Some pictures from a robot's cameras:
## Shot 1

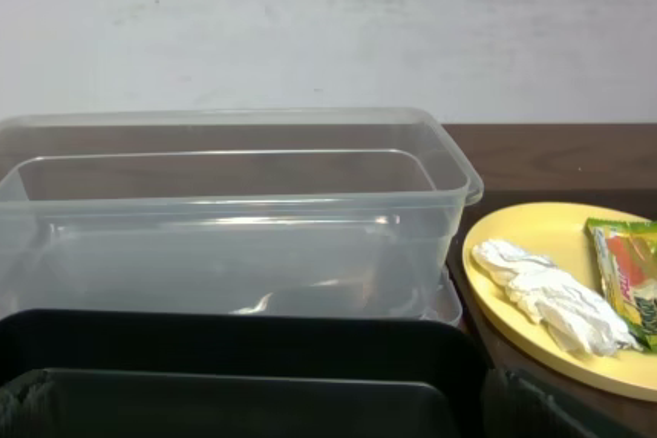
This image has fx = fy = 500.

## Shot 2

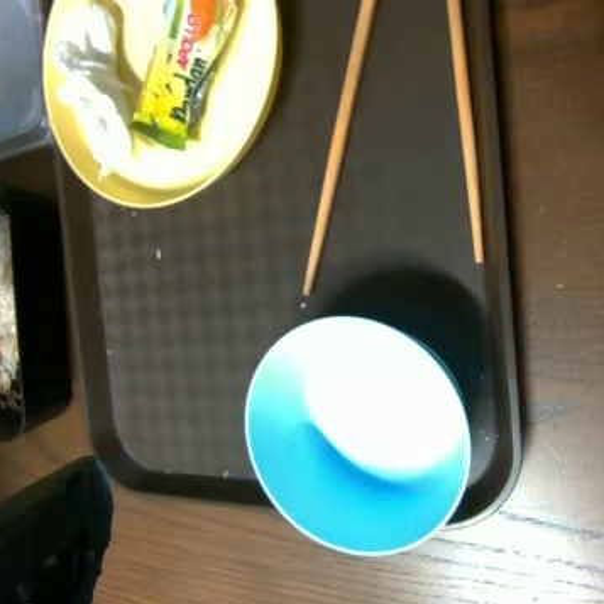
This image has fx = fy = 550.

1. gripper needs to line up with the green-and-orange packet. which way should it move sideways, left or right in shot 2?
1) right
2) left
2)
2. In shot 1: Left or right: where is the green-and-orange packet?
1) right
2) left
1)
